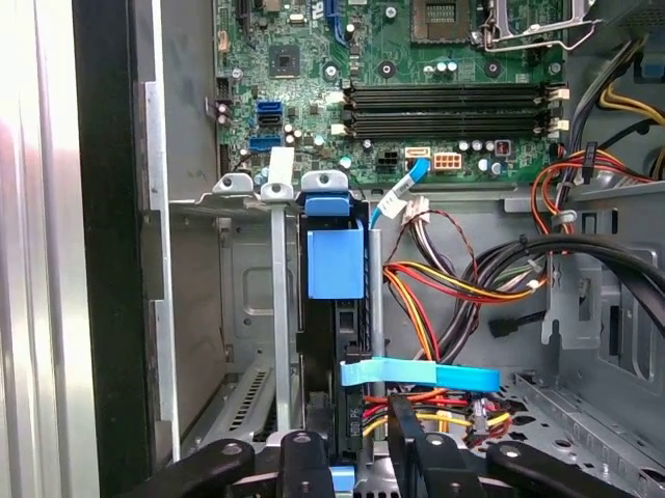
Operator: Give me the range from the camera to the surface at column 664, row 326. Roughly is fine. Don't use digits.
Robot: One hundred eighty-six millimetres
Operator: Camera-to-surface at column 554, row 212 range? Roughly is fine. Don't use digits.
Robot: Two hundred seventy-six millimetres
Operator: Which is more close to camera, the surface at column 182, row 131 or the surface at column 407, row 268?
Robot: The surface at column 182, row 131
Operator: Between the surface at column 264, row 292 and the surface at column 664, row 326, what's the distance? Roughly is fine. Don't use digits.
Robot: Two hundred thirty-nine millimetres
